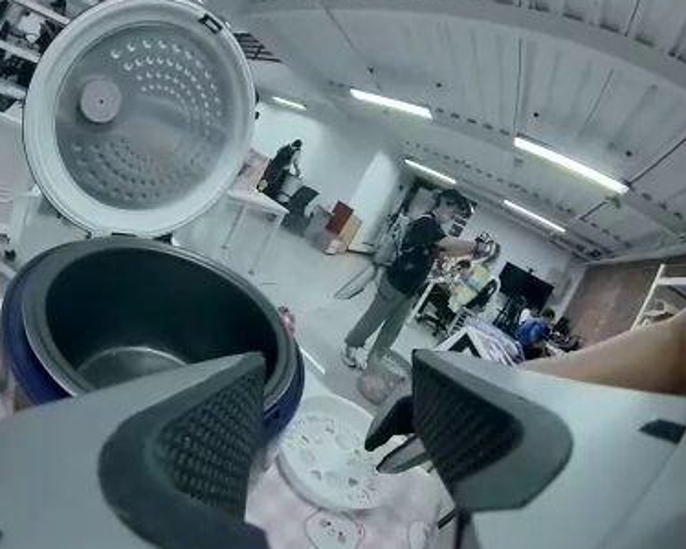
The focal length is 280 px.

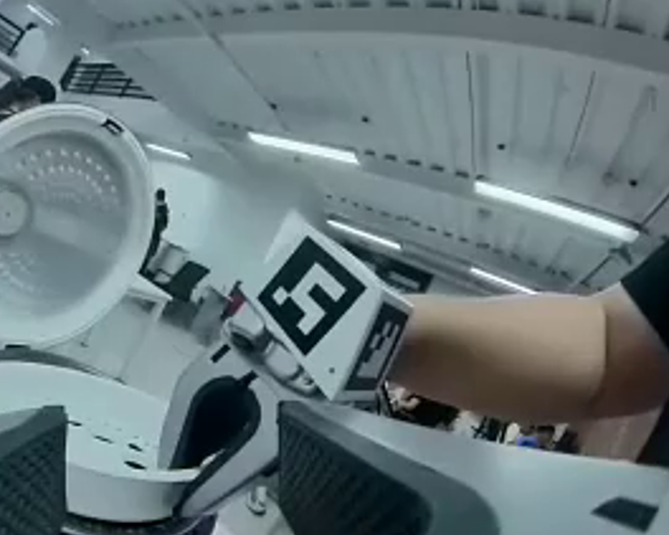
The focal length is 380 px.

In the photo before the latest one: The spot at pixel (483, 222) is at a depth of 15.7 feet.
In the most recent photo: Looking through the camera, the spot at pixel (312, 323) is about 0.7 feet away.
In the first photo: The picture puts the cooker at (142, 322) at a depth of 1.0 feet.
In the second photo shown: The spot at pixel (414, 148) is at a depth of 12.3 feet.
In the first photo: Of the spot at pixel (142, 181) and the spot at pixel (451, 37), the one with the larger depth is the spot at pixel (451, 37).
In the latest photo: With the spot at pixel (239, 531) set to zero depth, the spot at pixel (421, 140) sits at 5.7 feet.
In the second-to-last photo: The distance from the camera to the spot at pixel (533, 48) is 4.9 feet.
